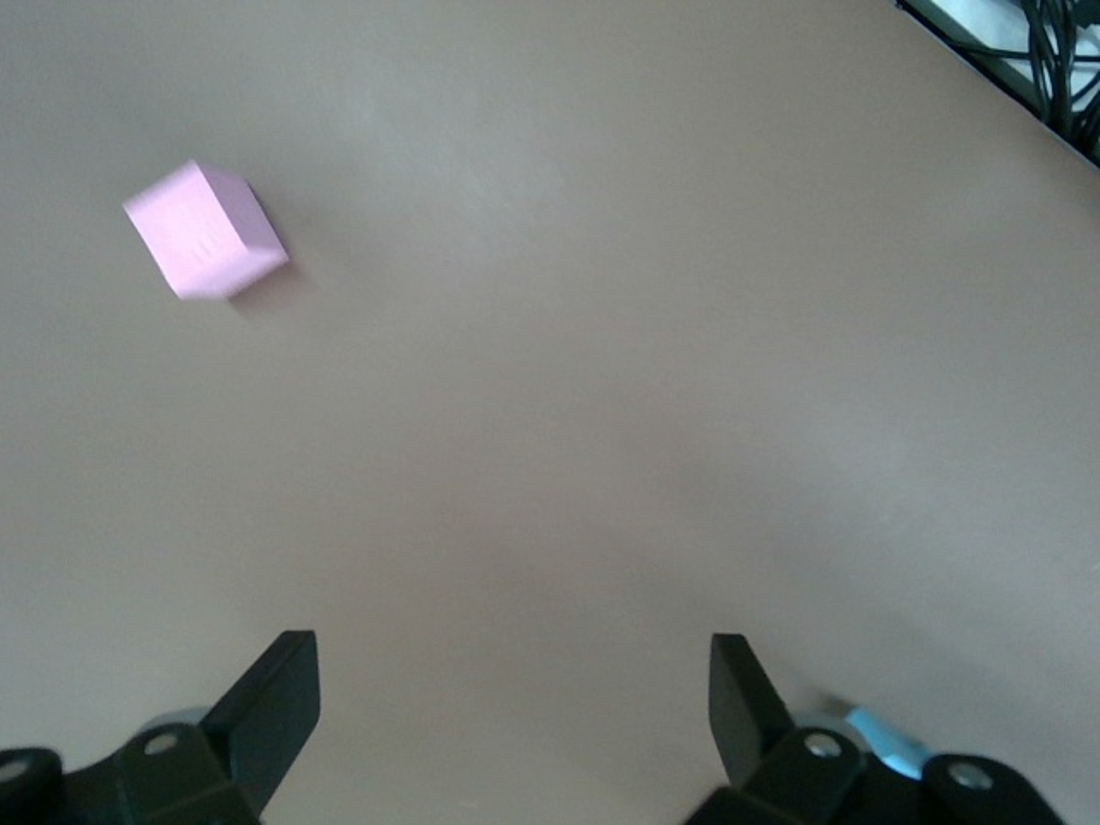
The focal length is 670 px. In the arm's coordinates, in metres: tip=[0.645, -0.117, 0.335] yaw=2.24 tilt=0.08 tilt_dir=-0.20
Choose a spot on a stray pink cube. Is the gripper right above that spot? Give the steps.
Stray pink cube: at (205, 229)
Spot straight below the gripper: (568, 440)
Error right in the image ~ -0.235 m
Error up in the image ~ 0.153 m
Image right, in the arm's axes = (cos(yaw), sin(yaw)) = (cos(2.24), sin(2.24)) = (-0.620, 0.784)
Image up, in the arm's axes = (-sin(yaw), cos(yaw)) = (-0.784, -0.620)
Move = error right * image right + error up * image up = -0.235 * (-0.620, 0.784) + 0.153 * (-0.784, -0.620) = (0.026, -0.279) m
New position = tip + move = (0.645, -0.117) + (0.026, -0.279) = (0.671, -0.396) m
Length of the move = sqrt(0.026**2 + (-0.279)**2) = 0.280 m
Lined up (within 0.02 m)? 0.280 >= 0.02, so no
